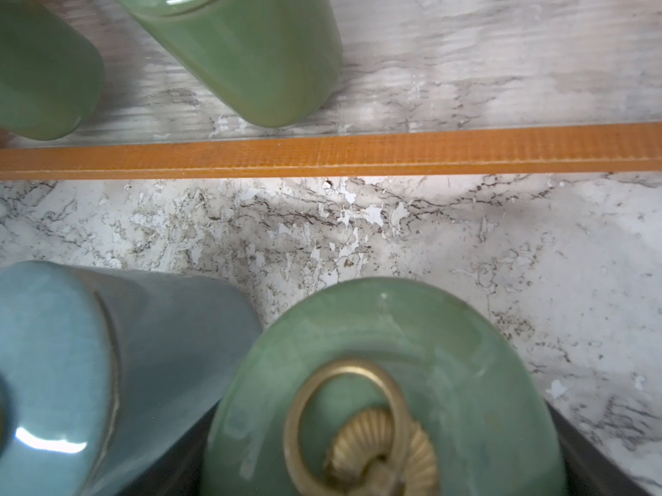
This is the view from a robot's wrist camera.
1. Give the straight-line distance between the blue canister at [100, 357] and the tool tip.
8.2 cm
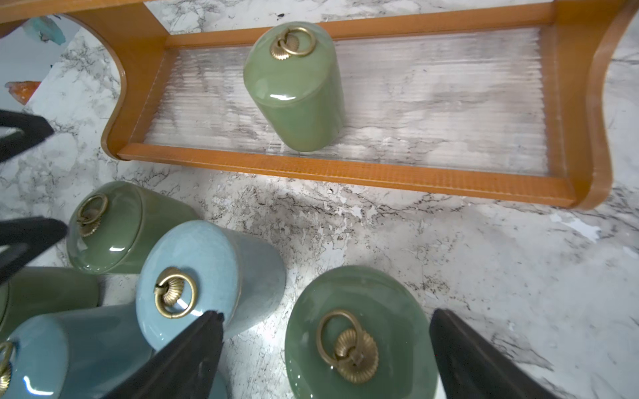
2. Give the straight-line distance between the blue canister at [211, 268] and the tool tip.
7.9 cm
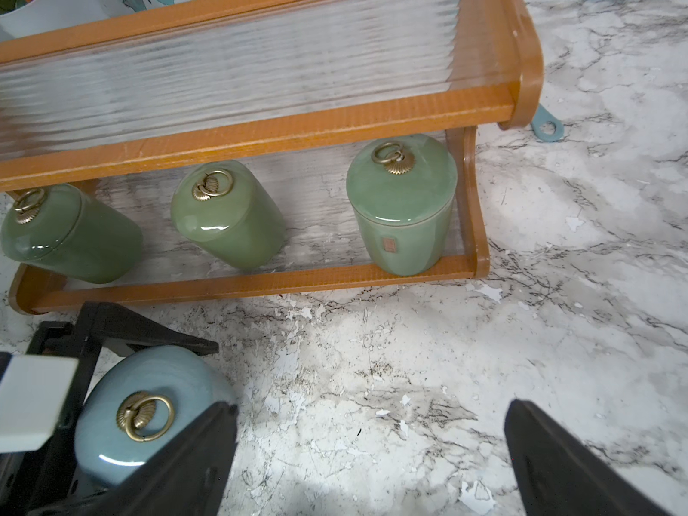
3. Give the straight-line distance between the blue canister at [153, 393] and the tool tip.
17.4 cm
